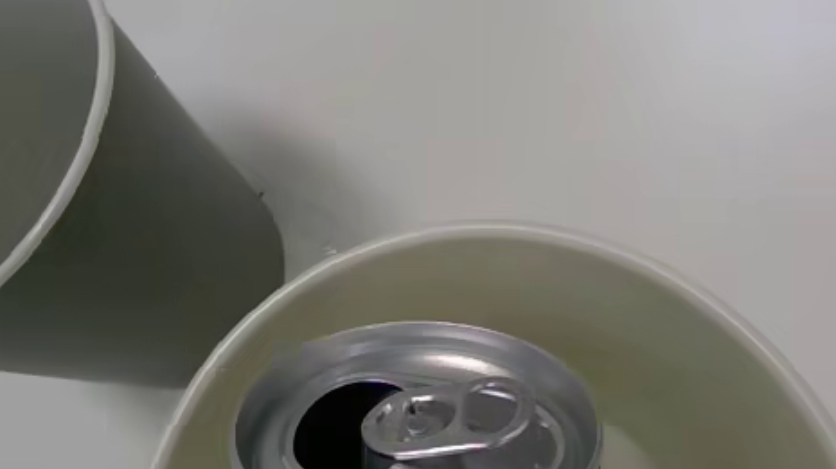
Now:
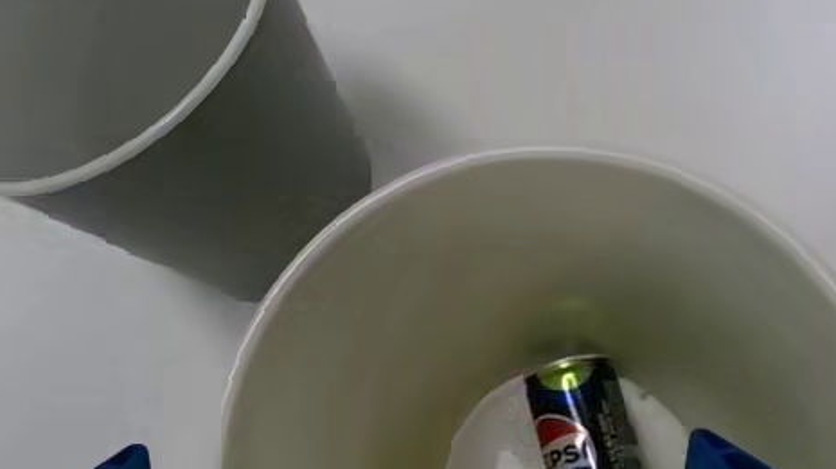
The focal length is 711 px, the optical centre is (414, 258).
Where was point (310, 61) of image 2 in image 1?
[181, 141]
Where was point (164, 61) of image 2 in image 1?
[32, 154]
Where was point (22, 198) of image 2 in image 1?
out of view
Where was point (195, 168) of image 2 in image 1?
[68, 287]
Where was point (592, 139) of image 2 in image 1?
[498, 159]
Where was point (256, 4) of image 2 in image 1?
[98, 104]
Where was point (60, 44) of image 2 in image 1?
out of view
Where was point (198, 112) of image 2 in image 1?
[55, 233]
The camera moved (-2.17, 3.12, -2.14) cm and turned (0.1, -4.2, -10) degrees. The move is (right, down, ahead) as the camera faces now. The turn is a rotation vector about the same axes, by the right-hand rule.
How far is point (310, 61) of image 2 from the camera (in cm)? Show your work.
Match in image 1: (181, 141)
Lens distortion: small
Corrected for the turn = (181, 141) rotated by (-0.1, 4.2, 10) degrees = (260, 111)
Disparity in x = 260 − 310 = -50 px
Pixels from centre = 260 − 414 = -154 px
Depth = (focal length × move right − pixels from centre × move ahead) ÷ disparity = (711 × (-2.17) − (-154) × (-2.14)) ÷ (-50) = (-1542.87 − 329.56) ÷ (-50) = -1872.43 ÷ (-50) = 37.4 cm
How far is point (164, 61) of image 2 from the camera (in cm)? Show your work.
Match in image 1: (32, 154)
Lens distortion: small
Corrected for the turn = (32, 154) rotated by (-0.1, 4.2, 10) degrees = (119, 101)
Disparity in x = 119 − 164 = -45 px
Pixels from centre = 119 − 414 = -295 px
Depth = (focal length × move right − pixels from centre × move ahead) ÷ disparity = (711 × (-2.17) − (-295) × (-2.14)) ÷ (-45) = (-1542.87 − 631.3) ÷ (-45) = -2174.17 ÷ (-45) = 48.3 cm
